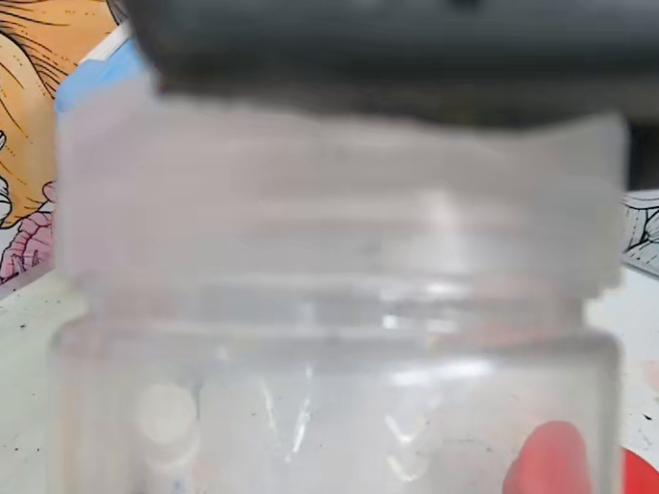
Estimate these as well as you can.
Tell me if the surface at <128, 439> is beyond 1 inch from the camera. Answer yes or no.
Yes.
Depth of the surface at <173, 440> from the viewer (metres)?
0.059 metres.
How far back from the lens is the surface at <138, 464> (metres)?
0.060 metres.
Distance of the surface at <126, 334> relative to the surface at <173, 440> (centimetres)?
1.0 centimetres.
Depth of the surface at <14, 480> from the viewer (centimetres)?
41.9 centimetres.
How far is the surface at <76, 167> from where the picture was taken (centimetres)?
6.3 centimetres.
